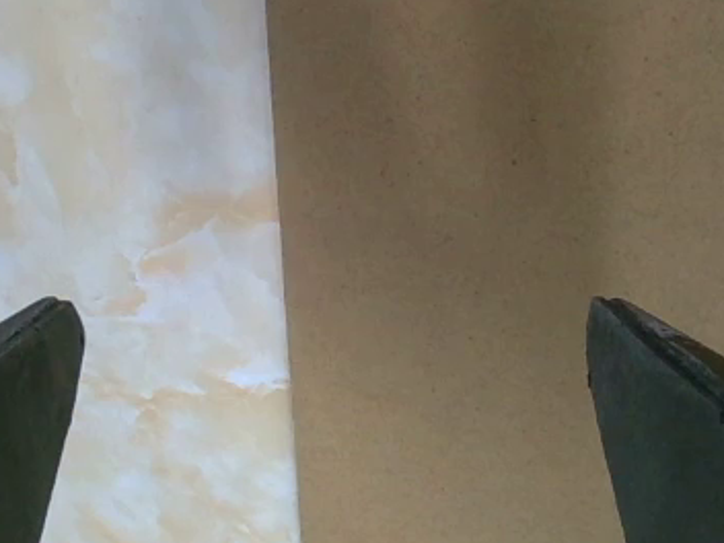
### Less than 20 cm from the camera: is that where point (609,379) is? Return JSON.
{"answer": true}

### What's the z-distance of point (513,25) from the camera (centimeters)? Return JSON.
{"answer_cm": 15.9}

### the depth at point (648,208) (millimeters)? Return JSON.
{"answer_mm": 166}

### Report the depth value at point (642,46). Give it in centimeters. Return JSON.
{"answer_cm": 15.3}

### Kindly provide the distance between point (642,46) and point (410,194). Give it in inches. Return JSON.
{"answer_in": 2.1}

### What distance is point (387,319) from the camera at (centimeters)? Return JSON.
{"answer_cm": 19.6}

